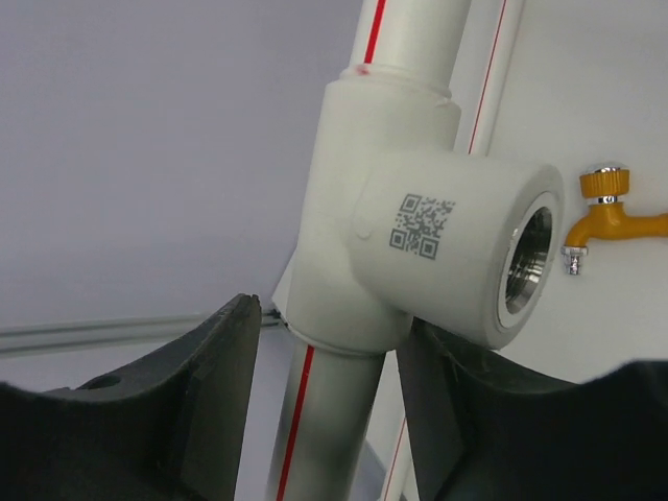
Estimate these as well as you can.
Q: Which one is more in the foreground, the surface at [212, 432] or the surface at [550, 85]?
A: the surface at [212, 432]
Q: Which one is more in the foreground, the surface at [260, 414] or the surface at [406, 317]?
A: the surface at [406, 317]
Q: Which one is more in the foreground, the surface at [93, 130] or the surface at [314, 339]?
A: the surface at [314, 339]
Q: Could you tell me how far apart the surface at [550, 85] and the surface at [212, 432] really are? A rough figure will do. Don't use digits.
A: four hundred seventy-nine millimetres
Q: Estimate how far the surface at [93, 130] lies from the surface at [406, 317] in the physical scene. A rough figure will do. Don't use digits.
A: four hundred sixty-five millimetres
